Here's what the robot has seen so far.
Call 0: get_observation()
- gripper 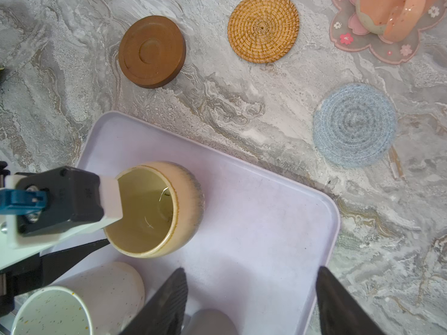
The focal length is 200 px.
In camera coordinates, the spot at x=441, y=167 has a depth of 23 centimeters.
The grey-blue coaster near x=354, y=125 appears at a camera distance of 25 centimeters.
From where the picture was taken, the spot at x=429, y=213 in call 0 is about 22 centimeters away.
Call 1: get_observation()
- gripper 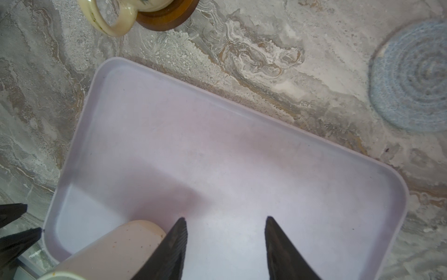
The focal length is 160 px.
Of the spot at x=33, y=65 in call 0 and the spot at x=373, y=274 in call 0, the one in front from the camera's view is the spot at x=373, y=274 in call 0.
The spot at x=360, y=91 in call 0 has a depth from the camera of 25 centimeters.
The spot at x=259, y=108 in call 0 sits 29 centimeters from the camera.
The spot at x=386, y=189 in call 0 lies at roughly 24 centimeters from the camera.
